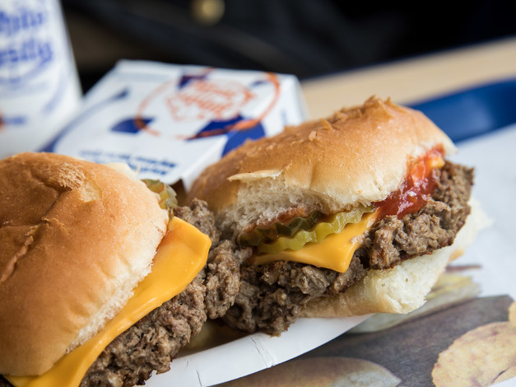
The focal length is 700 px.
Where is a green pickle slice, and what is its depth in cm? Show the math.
Pixel: (310, 232)
Edge pixels: (258, 249), (373, 207)
Apparent size = √((373 - 258)² + (249 - 207)²) = 122 px
True size ≈ 2.9 cm
Distance = focal length × true size / apparent size = 700 × 2.9 / 122 = 16.6 cm
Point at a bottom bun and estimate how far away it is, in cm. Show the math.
Pixel: (400, 279)
Edge pixels: (303, 315), (489, 220)
Apparent size = √((489 - 303)² + (315 - 220)²) = 209 px
True size ≈ 5.1 cm
Distance = focal length × true size / apparent size = 700 × 5.1 / 209 = 17.1 cm
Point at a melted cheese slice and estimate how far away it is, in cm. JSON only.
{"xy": [144, 300], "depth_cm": 15.2}
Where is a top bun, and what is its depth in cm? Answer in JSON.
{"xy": [27, 262], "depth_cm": 14.9}
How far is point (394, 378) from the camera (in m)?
0.166
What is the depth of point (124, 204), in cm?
16.0
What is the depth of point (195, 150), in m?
0.207
